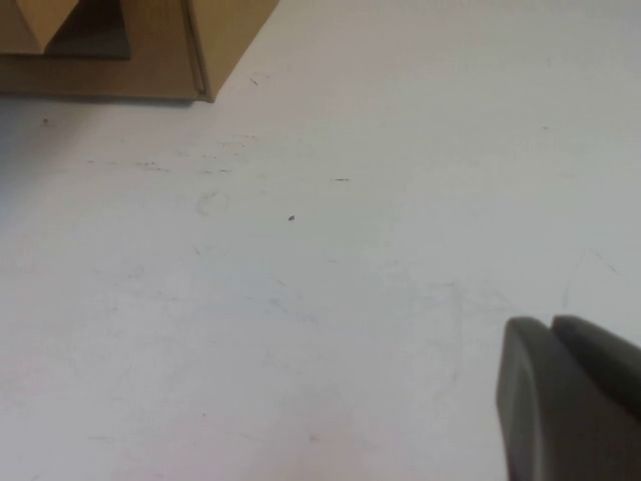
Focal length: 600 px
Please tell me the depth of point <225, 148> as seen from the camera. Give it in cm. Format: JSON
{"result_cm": 41.2}
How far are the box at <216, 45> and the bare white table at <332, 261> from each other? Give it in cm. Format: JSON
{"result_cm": 22.6}
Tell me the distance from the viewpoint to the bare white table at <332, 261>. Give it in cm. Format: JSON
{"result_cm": 32.2}
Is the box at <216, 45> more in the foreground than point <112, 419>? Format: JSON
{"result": false}
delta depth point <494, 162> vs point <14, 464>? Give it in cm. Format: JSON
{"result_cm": 14.3}
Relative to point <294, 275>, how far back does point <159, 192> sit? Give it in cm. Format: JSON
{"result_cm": 6.1}
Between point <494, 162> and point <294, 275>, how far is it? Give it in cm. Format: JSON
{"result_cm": 15.8}
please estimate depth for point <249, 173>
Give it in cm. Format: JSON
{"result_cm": 38.7}
